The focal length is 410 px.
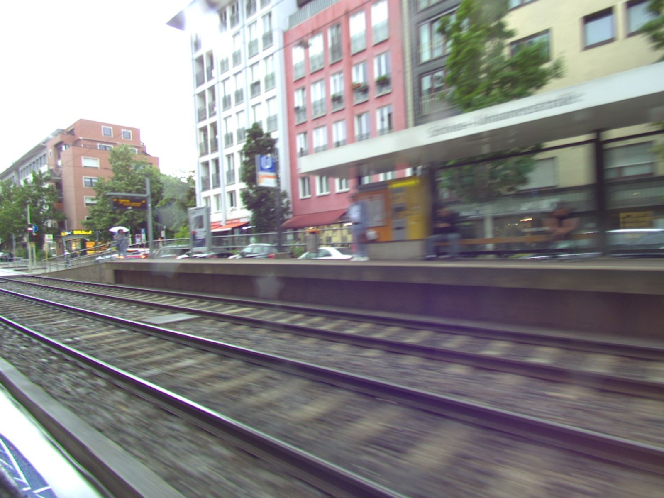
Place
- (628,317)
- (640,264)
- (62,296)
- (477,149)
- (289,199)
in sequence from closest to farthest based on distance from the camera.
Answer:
1. (640,264)
2. (628,317)
3. (477,149)
4. (62,296)
5. (289,199)

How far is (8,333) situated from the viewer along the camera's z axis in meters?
7.79

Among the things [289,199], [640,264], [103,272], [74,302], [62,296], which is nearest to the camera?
[640,264]

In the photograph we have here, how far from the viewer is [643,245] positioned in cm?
753

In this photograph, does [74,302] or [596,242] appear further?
[74,302]

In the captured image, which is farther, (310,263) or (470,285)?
(310,263)

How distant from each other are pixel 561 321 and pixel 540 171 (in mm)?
13182

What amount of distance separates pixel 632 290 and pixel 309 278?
7.15 metres

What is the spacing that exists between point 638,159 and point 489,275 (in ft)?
43.3

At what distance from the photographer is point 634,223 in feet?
25.0

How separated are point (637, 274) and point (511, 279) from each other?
172 centimetres

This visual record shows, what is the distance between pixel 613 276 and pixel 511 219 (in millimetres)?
13840

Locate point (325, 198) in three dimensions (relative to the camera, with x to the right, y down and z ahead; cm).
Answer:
(-41, -321, 2685)

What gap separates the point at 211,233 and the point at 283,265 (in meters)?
7.66

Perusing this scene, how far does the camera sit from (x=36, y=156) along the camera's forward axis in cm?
7099

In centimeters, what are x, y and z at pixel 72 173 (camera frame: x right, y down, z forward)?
(-3680, -1036, 5909)

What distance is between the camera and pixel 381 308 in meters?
9.39

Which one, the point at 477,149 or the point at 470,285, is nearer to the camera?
the point at 470,285

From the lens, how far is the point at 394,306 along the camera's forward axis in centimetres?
935

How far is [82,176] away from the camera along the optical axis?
2344 inches

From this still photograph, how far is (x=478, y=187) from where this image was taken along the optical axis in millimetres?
16598

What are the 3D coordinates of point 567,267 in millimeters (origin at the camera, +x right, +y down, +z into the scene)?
(3644, 276, 6359)

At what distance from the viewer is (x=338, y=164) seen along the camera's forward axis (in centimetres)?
1057
